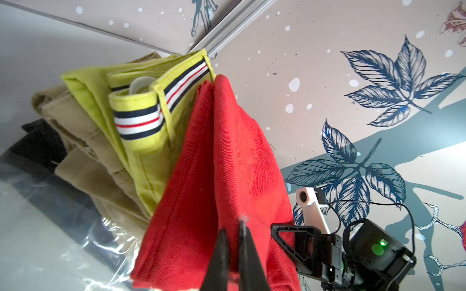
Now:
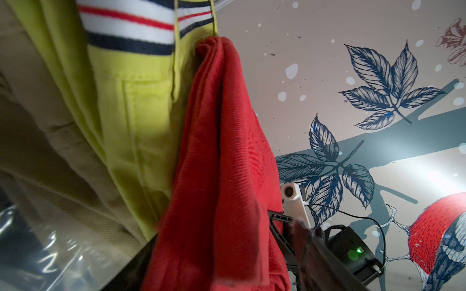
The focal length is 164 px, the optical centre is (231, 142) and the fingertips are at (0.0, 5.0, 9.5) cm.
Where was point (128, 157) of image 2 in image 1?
[145, 187]
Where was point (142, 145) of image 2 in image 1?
[151, 180]
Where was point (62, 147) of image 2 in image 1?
[120, 182]
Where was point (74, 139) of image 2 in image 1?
[125, 177]
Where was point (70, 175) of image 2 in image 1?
[126, 198]
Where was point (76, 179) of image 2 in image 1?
[129, 199]
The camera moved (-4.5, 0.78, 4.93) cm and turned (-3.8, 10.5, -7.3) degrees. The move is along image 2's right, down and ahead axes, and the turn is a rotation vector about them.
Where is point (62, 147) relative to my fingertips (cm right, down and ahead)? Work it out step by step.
In image 1: (120, 182)
Lens distortion: small, but non-square pixels can throw off triangulation
Depth ≈ 8.7 cm
Right of the camera = (x - centre x) * depth / focal length = (62 - 231) * 8.7 / 164 = -9.0 cm
Down from the camera = (y - centre y) * depth / focal length = (147 - 142) * 8.7 / 164 = 0.3 cm
From the fingertips = (right, down, depth) - fingertips = (-9.0, 0.3, 8.7) - (0.0, 5.0, 9.5) = (-9.0, -4.7, -0.8) cm
Would closing now pinch that exact spot? no
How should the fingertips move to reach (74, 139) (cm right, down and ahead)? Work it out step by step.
In image 1: (125, 177)
Lens distortion: small, but non-square pixels can throw off triangulation
Depth ≈ 8.9 cm
Right of the camera = (x - centre x) * depth / focal length = (74 - 231) * 8.9 / 164 = -8.5 cm
Down from the camera = (y - centre y) * depth / focal length = (139 - 142) * 8.9 / 164 = -0.2 cm
From the fingertips = (right, down, depth) - fingertips = (-8.5, -0.2, 8.9) - (0.0, 5.0, 9.5) = (-8.5, -5.2, -0.6) cm
Would closing now pinch that exact spot? no
